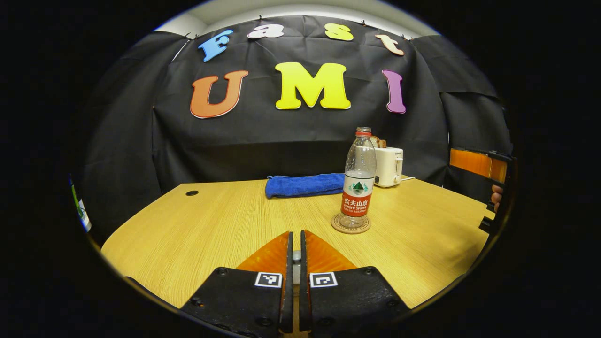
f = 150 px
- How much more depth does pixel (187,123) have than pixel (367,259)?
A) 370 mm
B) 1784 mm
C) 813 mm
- A
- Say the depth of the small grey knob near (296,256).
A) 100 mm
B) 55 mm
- A
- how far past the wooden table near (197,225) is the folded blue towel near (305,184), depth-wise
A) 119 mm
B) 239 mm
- B
